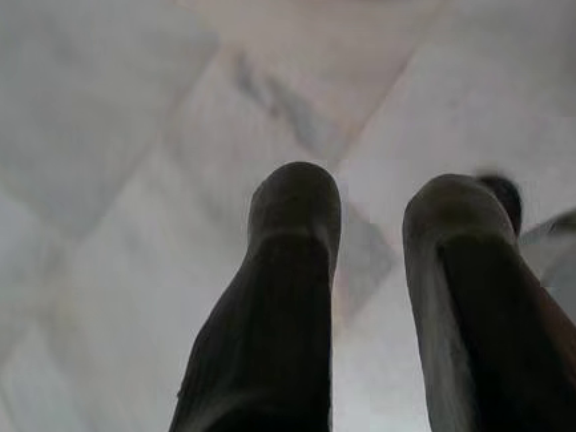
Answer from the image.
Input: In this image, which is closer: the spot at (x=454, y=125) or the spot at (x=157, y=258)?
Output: the spot at (x=454, y=125)
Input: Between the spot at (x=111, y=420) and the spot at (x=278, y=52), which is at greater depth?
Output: the spot at (x=111, y=420)
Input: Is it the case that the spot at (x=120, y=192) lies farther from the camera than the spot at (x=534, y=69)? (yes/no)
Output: yes
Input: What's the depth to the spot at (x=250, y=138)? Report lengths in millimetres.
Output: 654mm
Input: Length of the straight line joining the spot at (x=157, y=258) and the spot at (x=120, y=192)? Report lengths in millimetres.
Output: 95mm
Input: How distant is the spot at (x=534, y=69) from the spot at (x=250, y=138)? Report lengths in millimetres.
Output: 337mm
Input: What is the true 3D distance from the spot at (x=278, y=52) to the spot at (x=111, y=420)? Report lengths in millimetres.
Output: 522mm
